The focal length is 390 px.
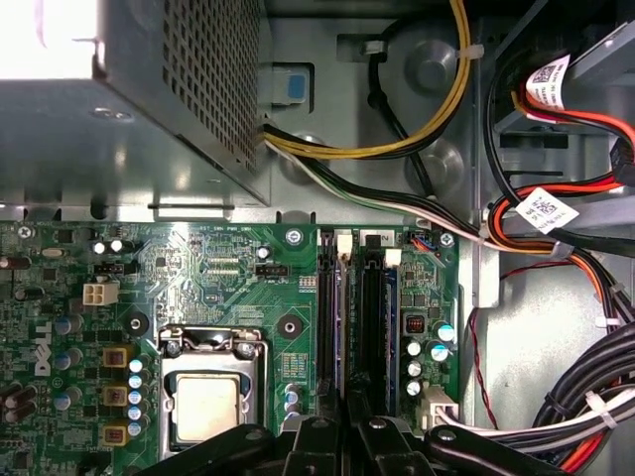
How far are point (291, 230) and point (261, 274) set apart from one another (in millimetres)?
25

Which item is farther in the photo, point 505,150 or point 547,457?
point 505,150

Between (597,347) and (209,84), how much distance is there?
153 millimetres

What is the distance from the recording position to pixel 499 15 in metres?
0.192

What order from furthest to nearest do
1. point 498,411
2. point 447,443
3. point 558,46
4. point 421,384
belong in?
point 498,411
point 421,384
point 558,46
point 447,443

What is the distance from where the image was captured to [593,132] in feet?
0.610

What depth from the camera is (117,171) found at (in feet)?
0.362

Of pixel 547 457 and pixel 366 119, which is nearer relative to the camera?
pixel 547 457

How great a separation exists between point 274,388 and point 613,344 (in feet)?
0.452

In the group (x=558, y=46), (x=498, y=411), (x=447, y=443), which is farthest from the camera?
(x=498, y=411)

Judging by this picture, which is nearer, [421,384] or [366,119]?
[421,384]

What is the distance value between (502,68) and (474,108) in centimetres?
6.5

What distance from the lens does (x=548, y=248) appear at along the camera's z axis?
16.2 centimetres

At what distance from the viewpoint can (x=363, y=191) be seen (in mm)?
186

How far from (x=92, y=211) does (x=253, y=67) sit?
4.41 inches

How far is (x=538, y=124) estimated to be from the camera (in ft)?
0.573

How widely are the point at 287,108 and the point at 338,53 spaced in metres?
0.039

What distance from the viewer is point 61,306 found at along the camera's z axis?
191 millimetres

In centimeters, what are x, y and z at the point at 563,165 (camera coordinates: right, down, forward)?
(12.2, -3.9, 19.2)

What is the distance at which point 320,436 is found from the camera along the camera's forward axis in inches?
3.76

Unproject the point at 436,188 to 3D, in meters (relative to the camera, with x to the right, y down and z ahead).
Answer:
(0.060, -0.027, 0.195)

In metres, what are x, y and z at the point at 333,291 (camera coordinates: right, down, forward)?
(0.008, 0.021, 0.174)

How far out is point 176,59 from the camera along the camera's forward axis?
0.074 metres
